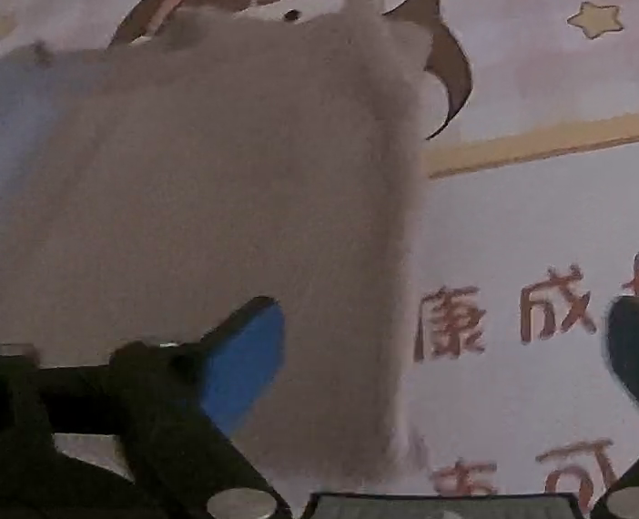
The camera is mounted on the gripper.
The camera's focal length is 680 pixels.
* **point (571, 318) z-depth:** 22 cm
* **measured depth of point (500, 97):** 27 cm
* **camera depth of point (268, 39):** 31 cm
* **depth at point (573, 289):** 22 cm
